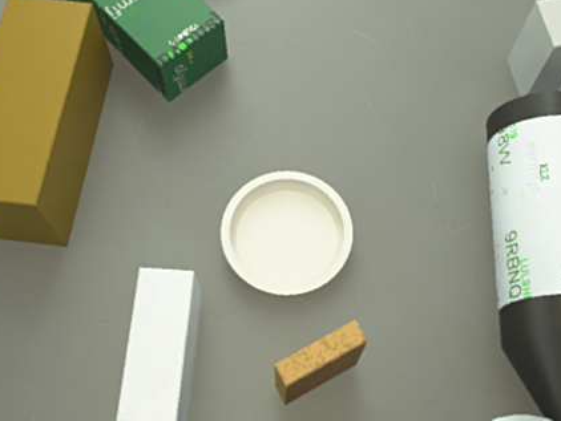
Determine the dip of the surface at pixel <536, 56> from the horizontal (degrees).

90°

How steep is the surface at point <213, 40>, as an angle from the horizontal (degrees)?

90°

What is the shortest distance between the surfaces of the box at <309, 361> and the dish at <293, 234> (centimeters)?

3.3 cm

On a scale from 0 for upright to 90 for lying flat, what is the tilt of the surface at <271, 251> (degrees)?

90°

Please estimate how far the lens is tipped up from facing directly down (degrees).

22°

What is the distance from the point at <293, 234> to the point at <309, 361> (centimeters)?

10.1 cm

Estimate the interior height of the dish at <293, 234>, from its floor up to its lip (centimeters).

0.9 cm

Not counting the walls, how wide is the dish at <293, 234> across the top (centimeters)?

6.4 cm

